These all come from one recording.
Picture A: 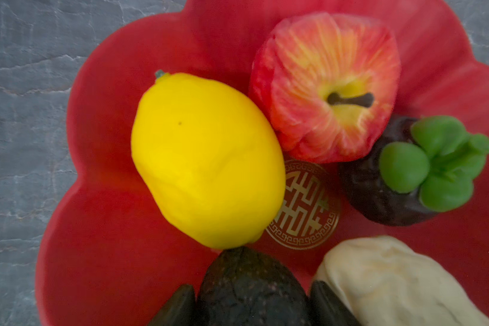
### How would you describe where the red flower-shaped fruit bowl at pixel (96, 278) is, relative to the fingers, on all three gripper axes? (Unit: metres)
Left 0.068 metres, then up 0.010 metres, then back 0.001 metres

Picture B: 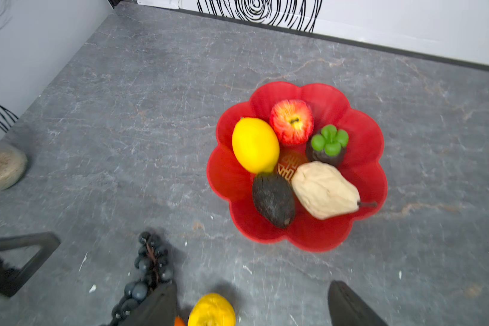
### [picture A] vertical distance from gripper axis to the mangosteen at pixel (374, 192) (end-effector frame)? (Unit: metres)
Up 0.033 metres

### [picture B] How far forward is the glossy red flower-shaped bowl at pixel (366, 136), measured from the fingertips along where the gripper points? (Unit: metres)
~0.228 metres

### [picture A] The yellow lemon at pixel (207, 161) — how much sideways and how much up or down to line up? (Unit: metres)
Left 0.017 metres, then up 0.056 metres

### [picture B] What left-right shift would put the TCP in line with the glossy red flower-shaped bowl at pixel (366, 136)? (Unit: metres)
Right 0.174 metres

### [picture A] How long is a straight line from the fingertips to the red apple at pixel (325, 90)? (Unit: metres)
~0.089 metres

